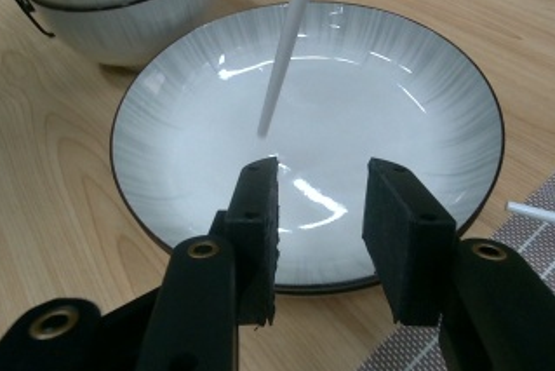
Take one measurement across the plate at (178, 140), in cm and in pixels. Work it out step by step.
Physical span ≈ 16.9 cm
Opposite edges: (112, 147), (503, 147)
Apparent span = 503 − 112 = 391 px
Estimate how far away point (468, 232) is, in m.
0.18
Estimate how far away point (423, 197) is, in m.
0.08
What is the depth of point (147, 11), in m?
0.20
